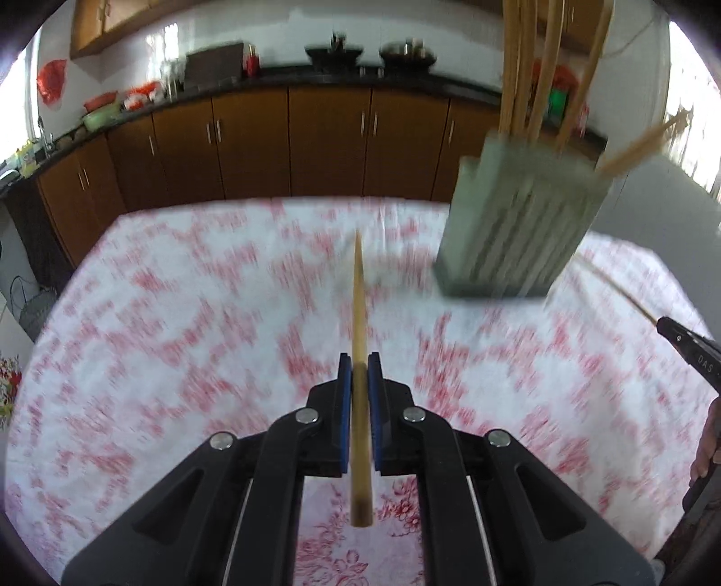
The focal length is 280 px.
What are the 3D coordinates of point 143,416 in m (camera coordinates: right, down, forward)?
(-0.150, 0.085, 0.134)

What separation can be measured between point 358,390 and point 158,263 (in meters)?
0.260

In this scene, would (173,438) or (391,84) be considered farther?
(391,84)

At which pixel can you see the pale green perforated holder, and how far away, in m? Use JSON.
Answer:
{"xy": [518, 226], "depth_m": 0.180}

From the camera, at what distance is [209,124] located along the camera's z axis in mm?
1030

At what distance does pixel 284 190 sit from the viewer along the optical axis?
1.362m

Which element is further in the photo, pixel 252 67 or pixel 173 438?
pixel 252 67

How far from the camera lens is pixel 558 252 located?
0.662 ft

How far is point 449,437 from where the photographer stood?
6.8 cm

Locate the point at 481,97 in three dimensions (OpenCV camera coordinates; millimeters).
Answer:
(631, -1007, 1050)

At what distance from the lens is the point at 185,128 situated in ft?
3.331

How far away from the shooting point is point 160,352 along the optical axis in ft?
0.564

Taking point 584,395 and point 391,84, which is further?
point 391,84

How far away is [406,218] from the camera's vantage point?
327mm

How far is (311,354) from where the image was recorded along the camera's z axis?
0.189m

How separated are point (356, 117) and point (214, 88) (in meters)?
0.754

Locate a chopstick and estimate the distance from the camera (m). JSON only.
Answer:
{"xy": [359, 316], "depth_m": 0.150}

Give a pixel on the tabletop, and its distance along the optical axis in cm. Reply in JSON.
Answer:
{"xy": [180, 316], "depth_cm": 19.8}

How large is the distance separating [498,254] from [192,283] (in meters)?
0.271

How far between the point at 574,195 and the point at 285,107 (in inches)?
50.81
